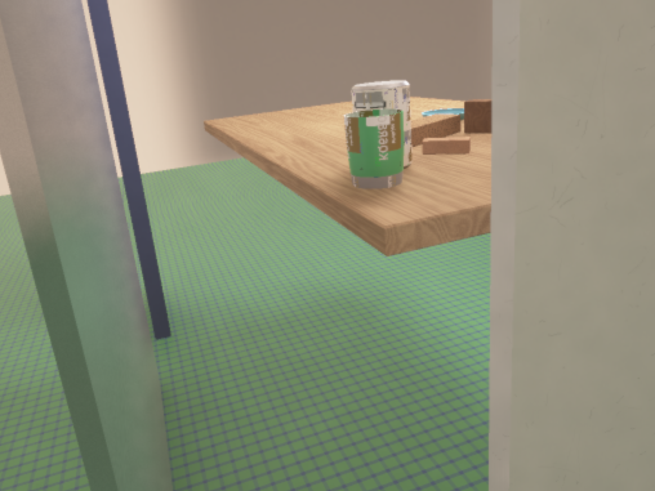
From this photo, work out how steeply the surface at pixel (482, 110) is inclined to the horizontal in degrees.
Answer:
90 degrees
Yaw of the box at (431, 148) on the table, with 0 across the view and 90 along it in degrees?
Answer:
19 degrees
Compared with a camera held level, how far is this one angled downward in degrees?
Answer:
21 degrees
